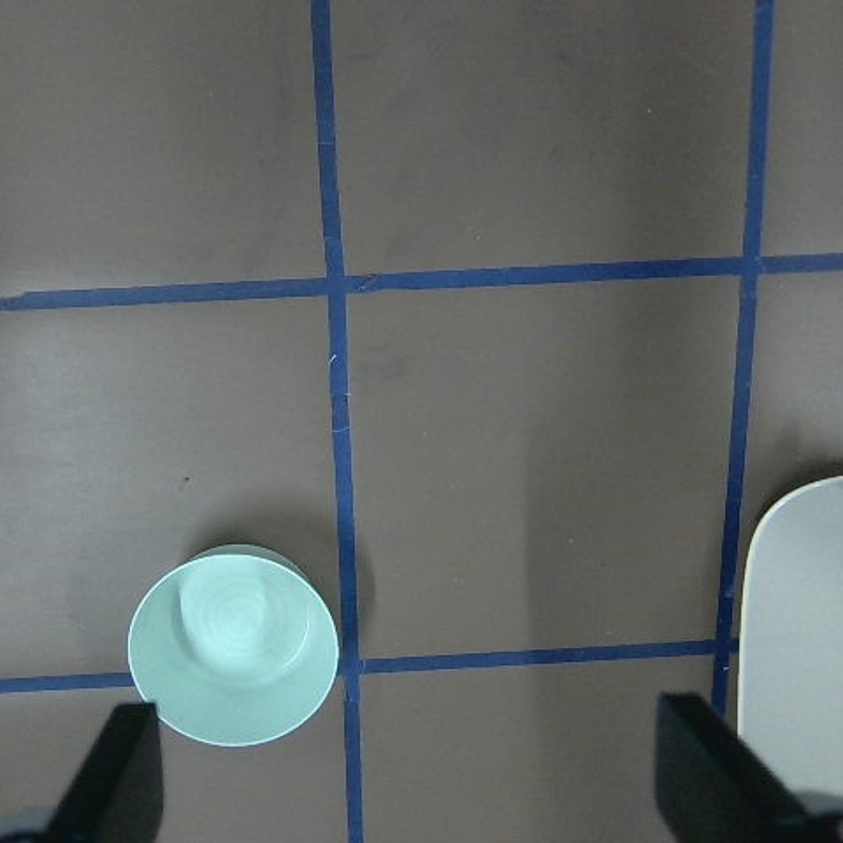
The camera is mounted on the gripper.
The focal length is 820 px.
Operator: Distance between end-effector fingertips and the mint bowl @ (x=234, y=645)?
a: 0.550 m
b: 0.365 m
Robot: b
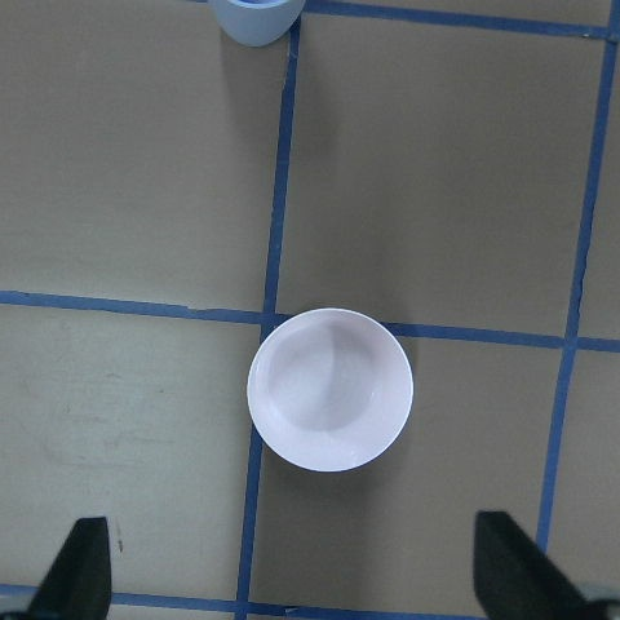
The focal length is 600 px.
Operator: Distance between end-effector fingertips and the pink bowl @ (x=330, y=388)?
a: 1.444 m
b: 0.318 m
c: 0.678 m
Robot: b
